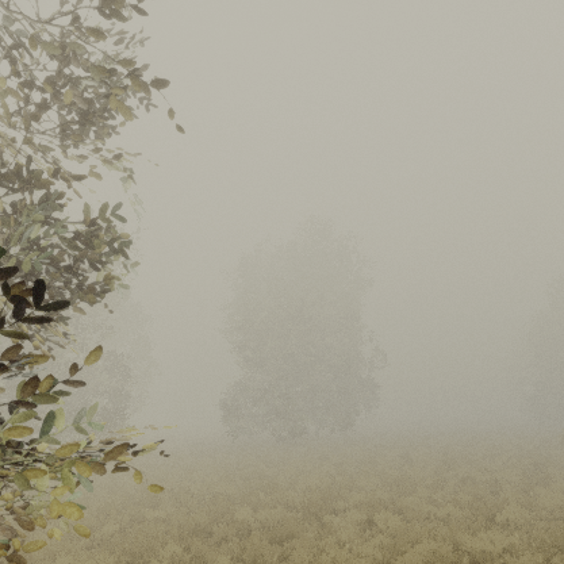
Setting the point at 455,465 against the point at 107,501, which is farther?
the point at 455,465

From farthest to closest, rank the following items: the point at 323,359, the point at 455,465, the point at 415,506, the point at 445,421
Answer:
the point at 445,421 > the point at 323,359 > the point at 455,465 > the point at 415,506

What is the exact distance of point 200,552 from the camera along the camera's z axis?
7605 mm

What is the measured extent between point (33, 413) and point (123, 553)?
249 inches

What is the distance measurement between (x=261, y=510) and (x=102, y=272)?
8580mm

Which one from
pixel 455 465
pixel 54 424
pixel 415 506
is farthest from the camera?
pixel 455 465

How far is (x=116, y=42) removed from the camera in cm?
631

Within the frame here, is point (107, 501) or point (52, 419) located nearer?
point (52, 419)

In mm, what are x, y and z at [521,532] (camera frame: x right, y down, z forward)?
(5020, 5244, 8248)

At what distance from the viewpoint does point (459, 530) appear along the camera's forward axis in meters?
7.68

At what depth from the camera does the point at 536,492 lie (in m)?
12.1

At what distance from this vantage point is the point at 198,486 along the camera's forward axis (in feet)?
47.2

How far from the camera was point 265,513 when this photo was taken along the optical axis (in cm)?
1006

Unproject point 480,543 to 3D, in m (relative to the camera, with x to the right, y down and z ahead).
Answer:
(3.57, 4.69, 7.08)

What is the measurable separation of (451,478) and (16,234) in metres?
15.4

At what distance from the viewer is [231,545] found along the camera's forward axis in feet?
27.3

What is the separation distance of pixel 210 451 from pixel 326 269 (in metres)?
16.9

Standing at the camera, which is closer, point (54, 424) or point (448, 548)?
point (54, 424)

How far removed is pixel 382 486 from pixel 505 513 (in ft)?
18.9
